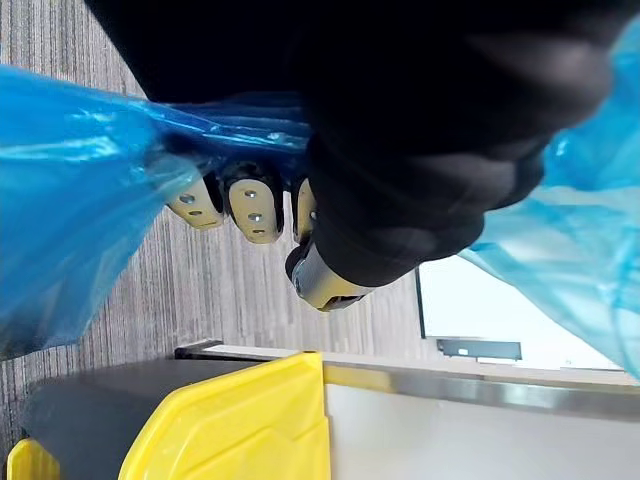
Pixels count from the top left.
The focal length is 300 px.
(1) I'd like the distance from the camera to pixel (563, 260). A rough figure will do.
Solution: 16 cm.
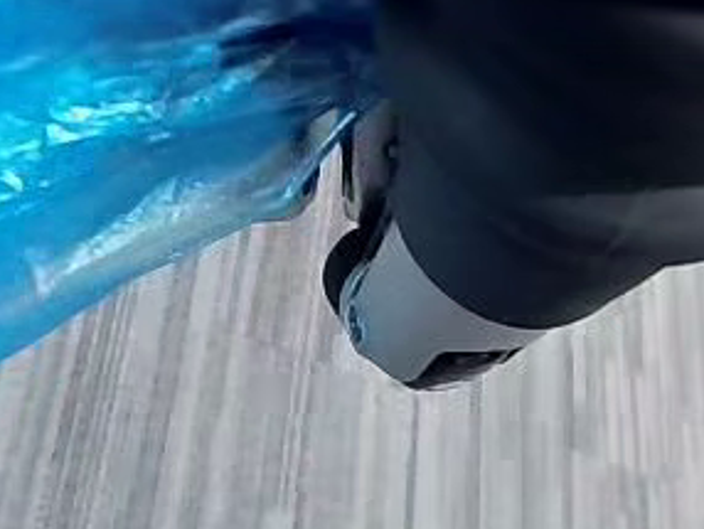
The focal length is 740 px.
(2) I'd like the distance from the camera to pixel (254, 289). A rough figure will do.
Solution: 84 cm.
